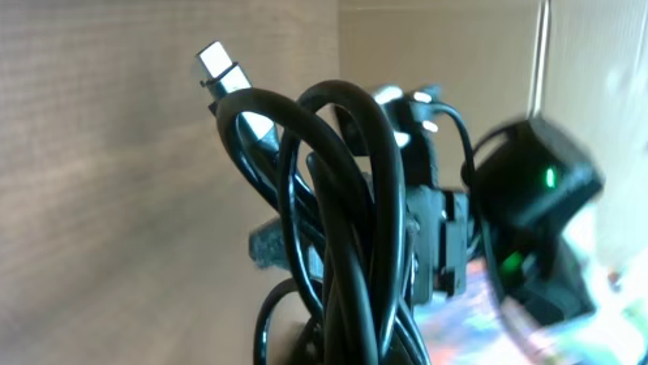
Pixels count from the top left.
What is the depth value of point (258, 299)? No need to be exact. 54 cm
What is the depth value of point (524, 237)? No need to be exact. 30 cm
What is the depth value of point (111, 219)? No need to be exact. 29 cm
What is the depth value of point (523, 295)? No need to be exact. 31 cm
